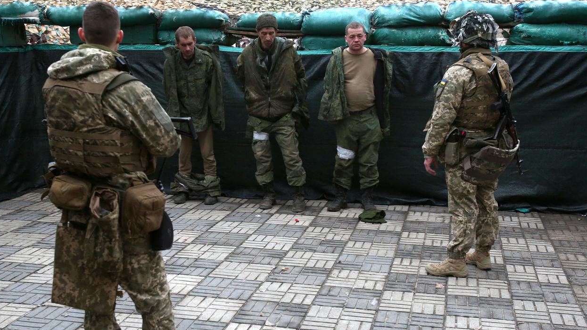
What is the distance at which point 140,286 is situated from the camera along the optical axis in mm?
3222

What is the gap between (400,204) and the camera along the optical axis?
7561 millimetres

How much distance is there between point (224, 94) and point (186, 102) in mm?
574

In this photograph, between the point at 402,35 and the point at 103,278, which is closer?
the point at 103,278

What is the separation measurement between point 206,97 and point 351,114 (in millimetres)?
1860

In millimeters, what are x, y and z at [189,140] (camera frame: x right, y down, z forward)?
(-1332, -315, 7736)

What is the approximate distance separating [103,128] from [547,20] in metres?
5.74

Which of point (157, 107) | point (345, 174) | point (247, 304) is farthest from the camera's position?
point (345, 174)

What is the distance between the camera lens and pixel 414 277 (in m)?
5.19

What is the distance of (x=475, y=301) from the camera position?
184 inches

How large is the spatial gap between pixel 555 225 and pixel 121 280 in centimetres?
514

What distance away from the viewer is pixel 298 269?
17.7 feet

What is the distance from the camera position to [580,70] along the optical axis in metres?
6.92

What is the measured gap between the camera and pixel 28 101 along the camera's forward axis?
8225 mm

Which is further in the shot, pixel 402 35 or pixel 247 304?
pixel 402 35

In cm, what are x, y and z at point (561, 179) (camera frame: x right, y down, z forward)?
(318, 17, 716)

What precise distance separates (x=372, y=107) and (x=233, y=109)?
1.90m

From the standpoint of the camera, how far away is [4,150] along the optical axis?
786 centimetres

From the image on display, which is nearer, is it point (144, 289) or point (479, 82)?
point (144, 289)

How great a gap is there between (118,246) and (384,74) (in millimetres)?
4595

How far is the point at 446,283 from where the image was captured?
5.04 meters

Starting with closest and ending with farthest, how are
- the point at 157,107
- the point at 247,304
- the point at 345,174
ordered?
the point at 157,107, the point at 247,304, the point at 345,174

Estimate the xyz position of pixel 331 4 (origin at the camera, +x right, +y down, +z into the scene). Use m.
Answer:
(0.53, -2.25, 8.45)
